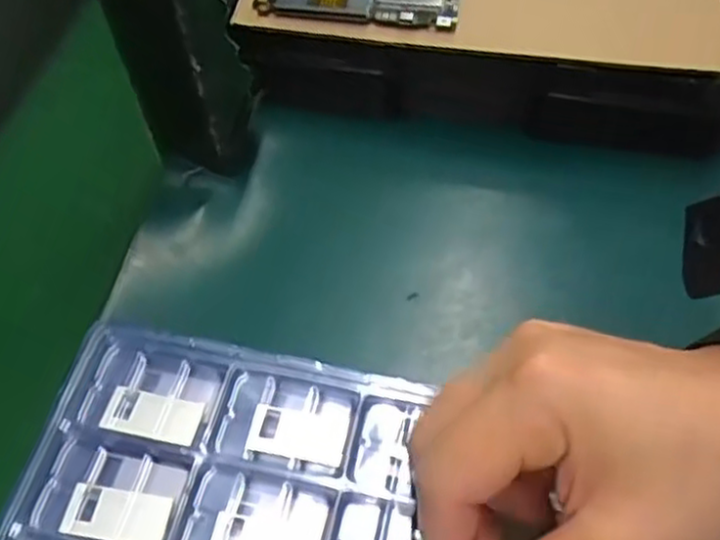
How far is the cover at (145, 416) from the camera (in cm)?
33.3
